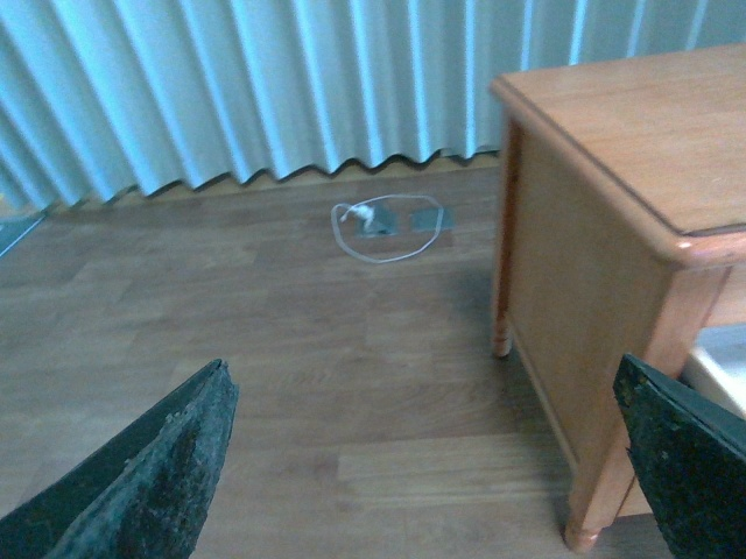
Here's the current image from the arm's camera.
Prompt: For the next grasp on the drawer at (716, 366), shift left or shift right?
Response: right

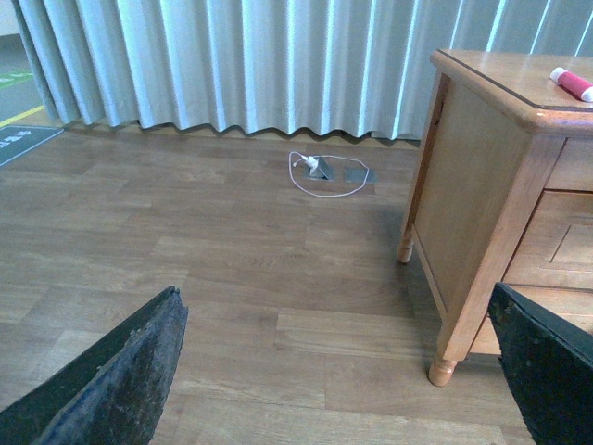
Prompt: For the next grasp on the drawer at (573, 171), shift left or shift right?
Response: right

